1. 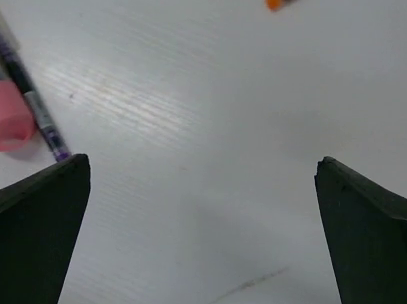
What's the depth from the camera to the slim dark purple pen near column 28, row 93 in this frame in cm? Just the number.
28.3

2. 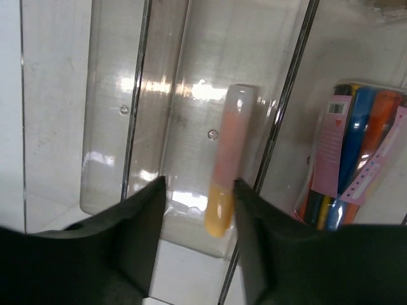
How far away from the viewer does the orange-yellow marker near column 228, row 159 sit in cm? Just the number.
16.8

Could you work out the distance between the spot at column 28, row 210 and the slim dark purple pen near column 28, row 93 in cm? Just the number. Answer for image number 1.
20.3

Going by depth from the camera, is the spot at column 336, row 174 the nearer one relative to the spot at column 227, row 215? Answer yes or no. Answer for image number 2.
Yes

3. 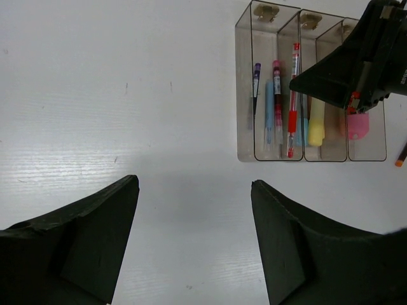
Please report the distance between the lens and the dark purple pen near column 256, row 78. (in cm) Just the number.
40.8

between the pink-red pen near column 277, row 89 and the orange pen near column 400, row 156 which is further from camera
orange pen

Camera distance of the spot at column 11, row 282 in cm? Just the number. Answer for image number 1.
9.9

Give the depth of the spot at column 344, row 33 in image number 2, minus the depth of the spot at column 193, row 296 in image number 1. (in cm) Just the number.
-10.5

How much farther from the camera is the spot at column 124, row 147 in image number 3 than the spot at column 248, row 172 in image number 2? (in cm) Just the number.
14.6

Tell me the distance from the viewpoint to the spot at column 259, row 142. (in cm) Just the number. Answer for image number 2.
19.4

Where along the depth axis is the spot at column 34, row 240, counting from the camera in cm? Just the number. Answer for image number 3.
6.0

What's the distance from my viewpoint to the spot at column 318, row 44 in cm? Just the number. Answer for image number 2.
16.8

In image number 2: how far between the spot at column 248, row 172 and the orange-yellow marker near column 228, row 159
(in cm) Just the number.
4.0

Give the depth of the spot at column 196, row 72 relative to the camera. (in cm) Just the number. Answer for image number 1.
27.6

